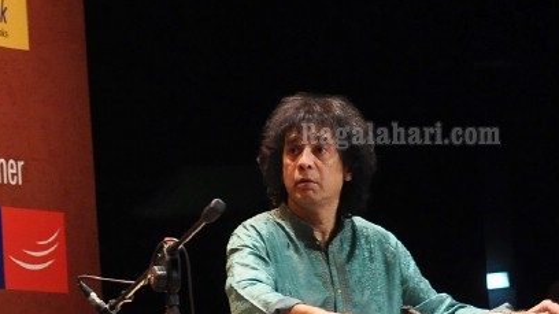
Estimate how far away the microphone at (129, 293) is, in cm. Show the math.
Edges: (111, 312), (223, 200)
Real span parallel to the image plane ≈ 42.0 cm
Apparent span = √((223 - 111)² + (312 - 200)²) = 158 px
Focal length ≈ 2940 px
Distance = focal length × real span / apparent span = 2940 × 42.0 / 158 = 781.5 cm
